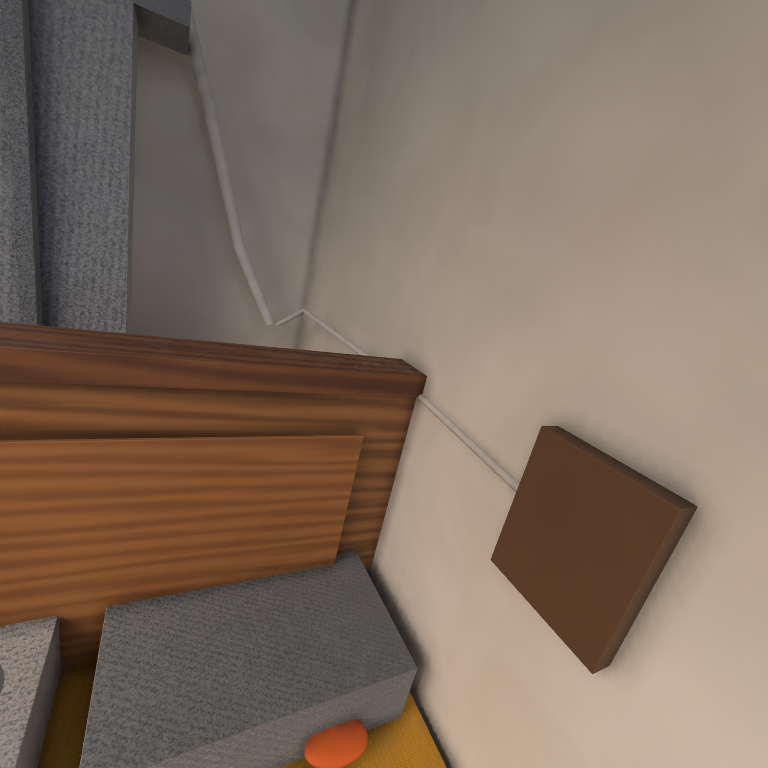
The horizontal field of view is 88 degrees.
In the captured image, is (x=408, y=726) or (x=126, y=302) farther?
(x=126, y=302)

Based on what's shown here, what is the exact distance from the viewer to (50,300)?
1166mm

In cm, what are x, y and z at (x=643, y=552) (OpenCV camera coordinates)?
(33.2, 21.5, 50.5)

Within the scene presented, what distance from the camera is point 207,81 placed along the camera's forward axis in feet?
4.305

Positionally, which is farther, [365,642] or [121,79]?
[121,79]

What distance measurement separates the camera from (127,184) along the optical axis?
3.751ft

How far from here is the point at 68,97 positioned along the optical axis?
1.026 meters

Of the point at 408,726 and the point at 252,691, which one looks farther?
the point at 408,726

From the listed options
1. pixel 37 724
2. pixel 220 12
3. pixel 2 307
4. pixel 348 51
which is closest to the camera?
pixel 37 724

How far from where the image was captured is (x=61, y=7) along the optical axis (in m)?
0.964

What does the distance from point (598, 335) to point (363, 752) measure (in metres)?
0.958

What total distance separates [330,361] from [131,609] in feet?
2.243

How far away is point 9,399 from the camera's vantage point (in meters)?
0.661

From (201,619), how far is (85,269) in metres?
1.032

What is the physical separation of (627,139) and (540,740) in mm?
976

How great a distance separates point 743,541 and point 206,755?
2.852 feet

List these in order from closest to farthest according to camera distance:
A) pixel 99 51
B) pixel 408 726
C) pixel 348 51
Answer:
pixel 408 726 → pixel 99 51 → pixel 348 51

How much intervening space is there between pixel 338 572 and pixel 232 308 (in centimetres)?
126.1

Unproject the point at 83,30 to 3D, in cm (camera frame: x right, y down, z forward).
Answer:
(-75.6, -88.9, 99.4)

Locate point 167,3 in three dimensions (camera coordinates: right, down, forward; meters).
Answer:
(-0.570, -1.003, 1.041)

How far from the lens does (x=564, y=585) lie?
600mm

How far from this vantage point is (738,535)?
455 mm

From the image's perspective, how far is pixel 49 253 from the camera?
1125 mm
